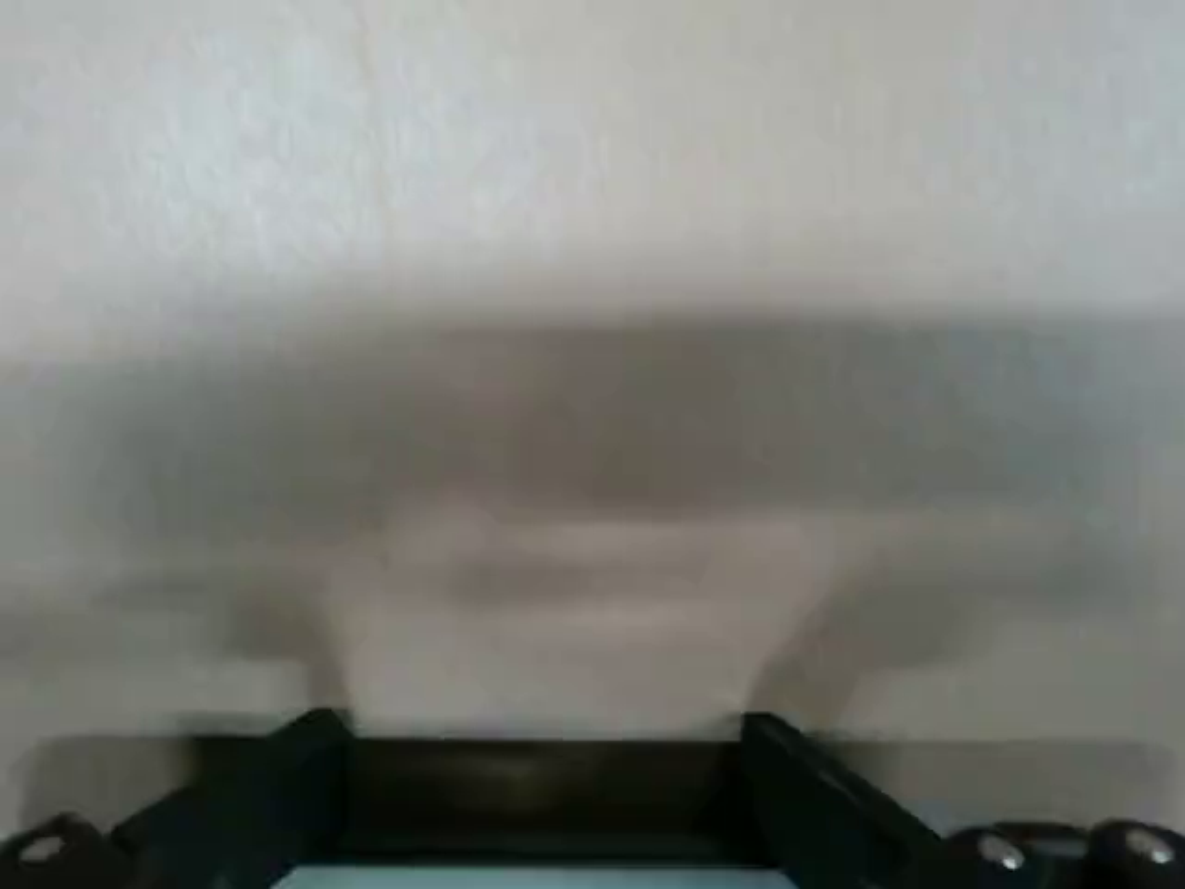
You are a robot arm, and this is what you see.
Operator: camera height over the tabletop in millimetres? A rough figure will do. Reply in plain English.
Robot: The camera is at 116 mm.
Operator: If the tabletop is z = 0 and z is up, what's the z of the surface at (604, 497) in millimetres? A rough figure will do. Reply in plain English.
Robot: It's 0 mm up.
